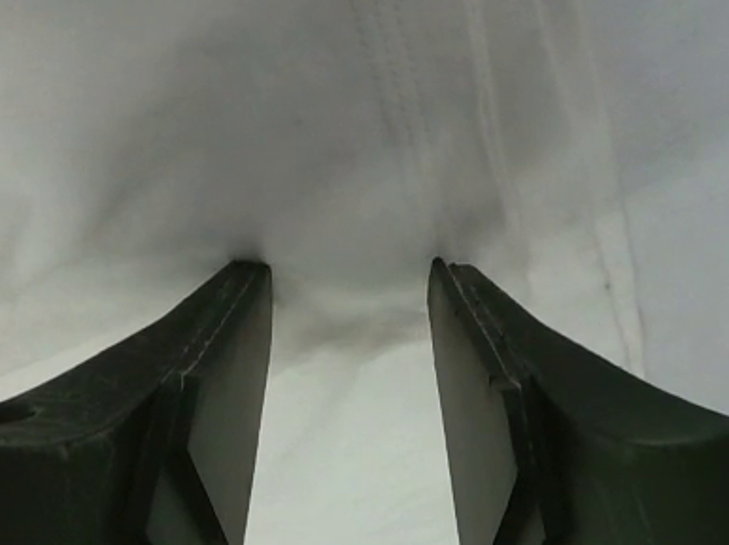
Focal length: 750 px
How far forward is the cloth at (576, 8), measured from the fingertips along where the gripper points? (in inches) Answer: 0.9 inches
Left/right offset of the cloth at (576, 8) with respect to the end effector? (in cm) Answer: Right: 4.1 centimetres
